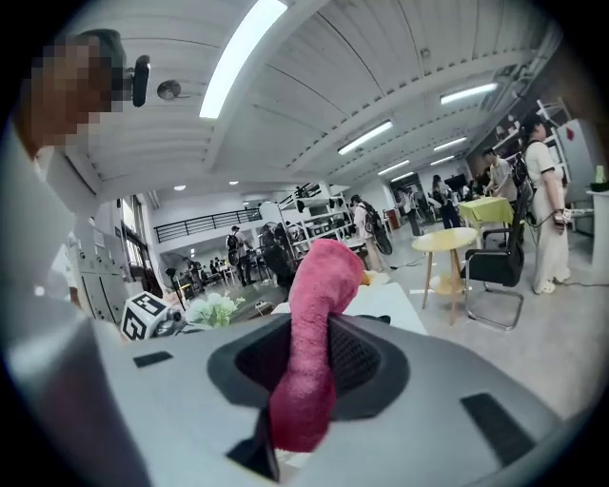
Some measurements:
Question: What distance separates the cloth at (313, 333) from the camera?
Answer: The depth is 0.3 ft.

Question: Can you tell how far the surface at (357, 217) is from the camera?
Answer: The camera is 8.2 ft from the surface at (357, 217).

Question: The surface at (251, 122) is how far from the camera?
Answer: Approximately 5.4 ft.

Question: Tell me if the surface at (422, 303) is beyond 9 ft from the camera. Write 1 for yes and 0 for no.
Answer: 0

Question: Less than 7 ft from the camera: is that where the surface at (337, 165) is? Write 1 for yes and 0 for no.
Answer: 0

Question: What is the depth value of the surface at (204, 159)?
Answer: Roughly 6.4 ft.

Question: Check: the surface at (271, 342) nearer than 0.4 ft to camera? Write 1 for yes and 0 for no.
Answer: 1

